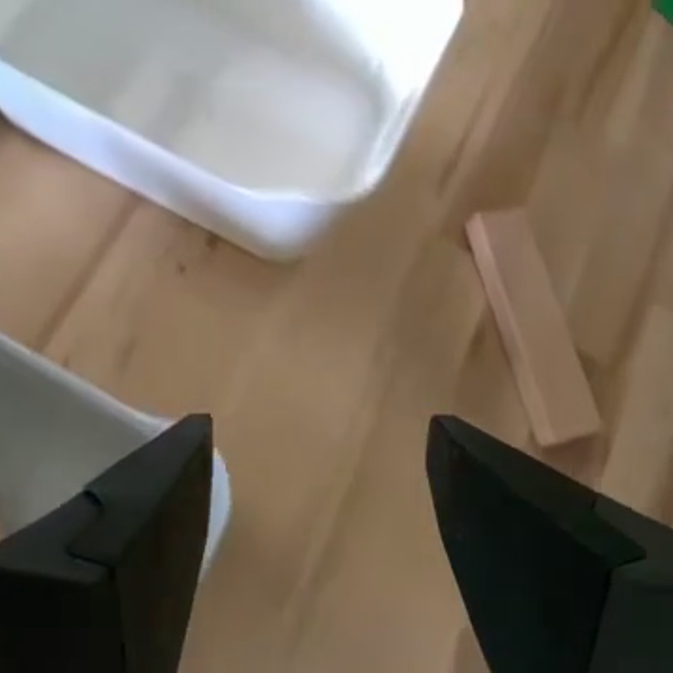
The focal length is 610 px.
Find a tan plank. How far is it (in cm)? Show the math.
Pixel: (557, 393)
Edges: (493, 213), (571, 439)
Size in the image = sqrt((571 - 493)^2 + (439 - 213)^2) = 239 px
Real size: about 11.9 cm
Depth = focal length * real size / size in the image = 610 * 11.9 / 239 = 30.4 cm
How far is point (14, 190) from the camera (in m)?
0.29
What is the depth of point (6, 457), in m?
0.25
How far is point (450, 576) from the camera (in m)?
0.28
